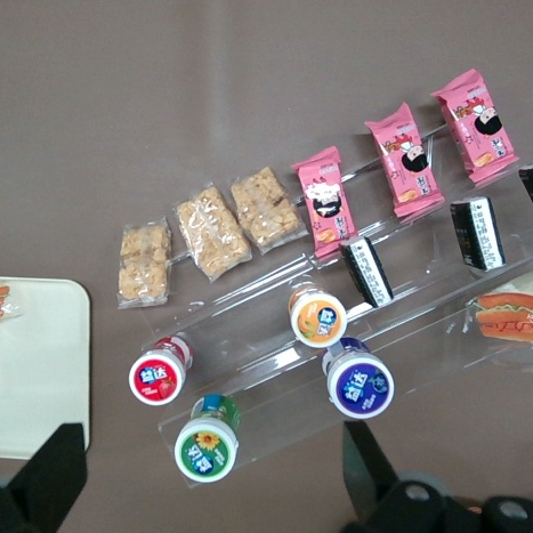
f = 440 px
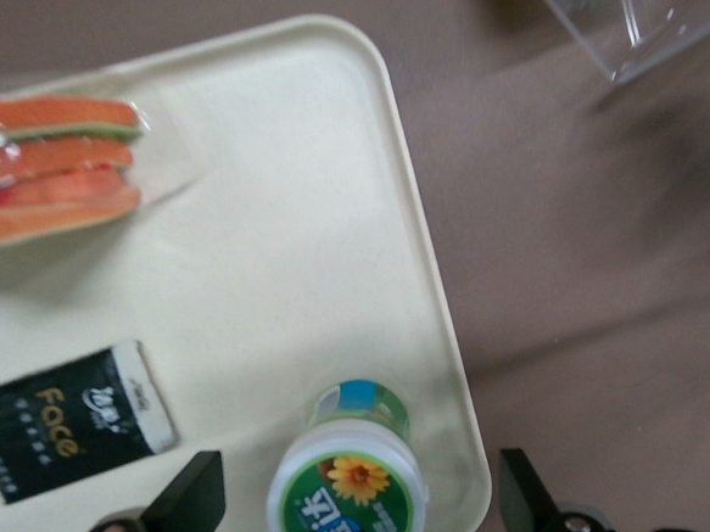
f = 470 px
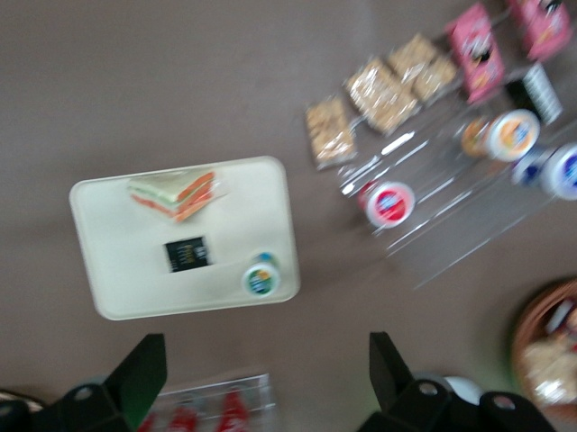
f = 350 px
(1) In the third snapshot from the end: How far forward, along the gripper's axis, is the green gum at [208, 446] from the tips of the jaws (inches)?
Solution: 8.6 inches
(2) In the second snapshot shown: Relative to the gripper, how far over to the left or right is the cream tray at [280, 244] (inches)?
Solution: left: 1.9 inches
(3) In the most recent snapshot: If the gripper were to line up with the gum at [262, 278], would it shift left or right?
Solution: left
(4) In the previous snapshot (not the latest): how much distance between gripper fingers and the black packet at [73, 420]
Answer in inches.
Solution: 5.7 inches
